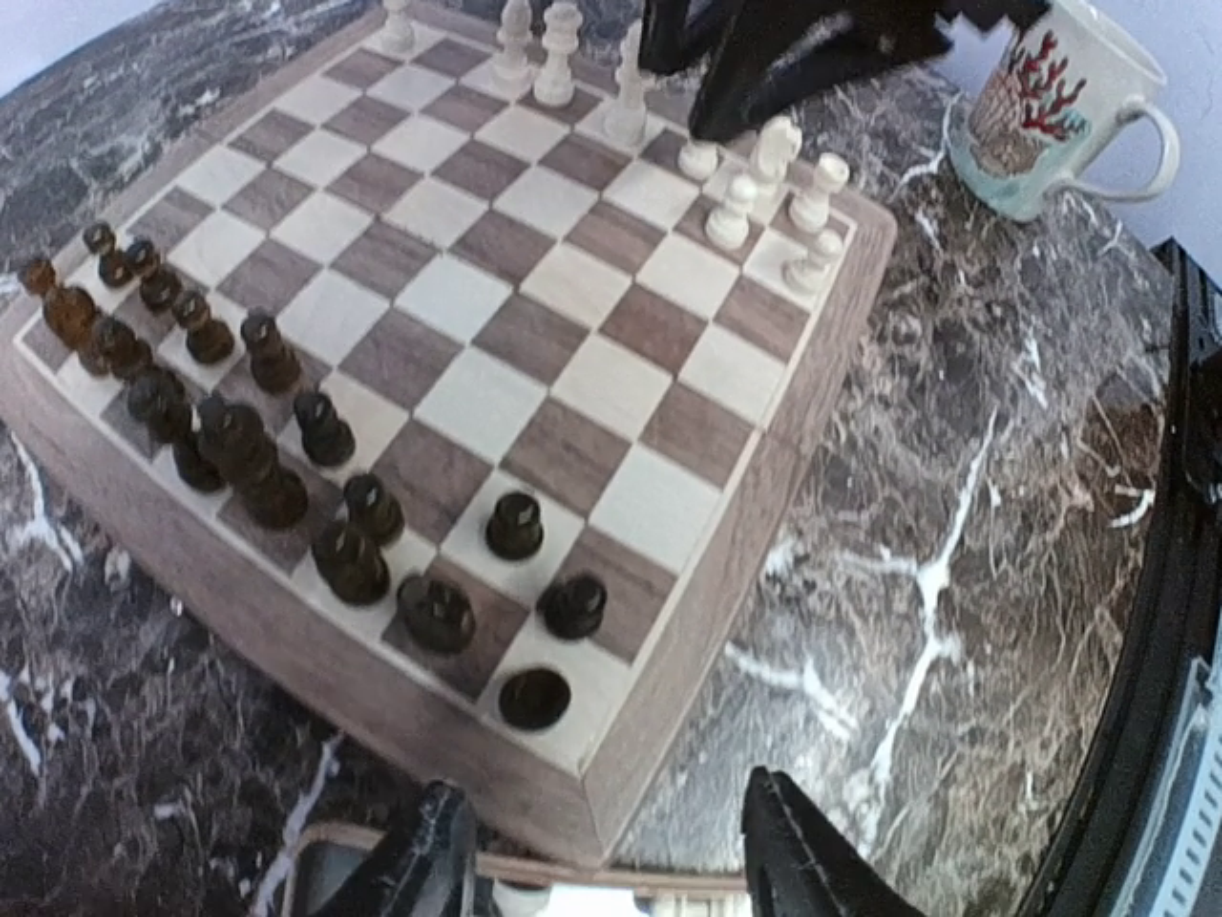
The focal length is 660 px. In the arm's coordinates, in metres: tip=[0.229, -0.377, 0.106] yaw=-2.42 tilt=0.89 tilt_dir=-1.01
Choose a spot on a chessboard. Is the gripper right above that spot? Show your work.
Chessboard: at (493, 277)
Where the gripper would land: (557, 790)
Gap right in the picture: about -0.024 m
Gap up in the picture: about 0.159 m
Picture right, in the arm's axes = (cos(yaw), sin(yaw)) = (cos(-2.42), sin(-2.42)) = (-0.751, -0.661)
Picture up, in the arm's axes = (-sin(yaw), cos(yaw)) = (0.661, -0.751)
Move = gap right * picture right + gap up * picture up = -0.024 * (-0.751, -0.661) + 0.159 * (0.661, -0.751) = (0.123, -0.104) m
Target = tip + move = (0.229, -0.377) + (0.123, -0.104) = (0.352, -0.481) m
Distance to move = sqrt(0.123^2 + (-0.104)^2) = 0.161 m
Lined up (within 0.02 m)? 0.161 >= 0.02, so no
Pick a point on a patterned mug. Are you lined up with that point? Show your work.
Patterned mug: at (1075, 77)
Where the gripper would land: (557, 790)
Gap right in the picture: about 0.257 m
Gap up in the picture: about 0.296 m
Picture right, in the arm's axes = (cos(yaw), sin(yaw)) = (cos(-2.42), sin(-2.42)) = (-0.751, -0.661)
Picture up, in the arm's axes = (-sin(yaw), cos(yaw)) = (0.661, -0.751)
Move = gap right * picture right + gap up * picture up = 0.257 * (-0.751, -0.661) + 0.296 * (0.661, -0.751) = (0.003, -0.392) m
Target = tip + move = (0.229, -0.377) + (0.003, -0.392) = (0.232, -0.769) m
Distance to move = sqrt(0.003^2 + (-0.392)^2) = 0.392 m
Lined up (within 0.02 m)? 0.392 >= 0.02, so no
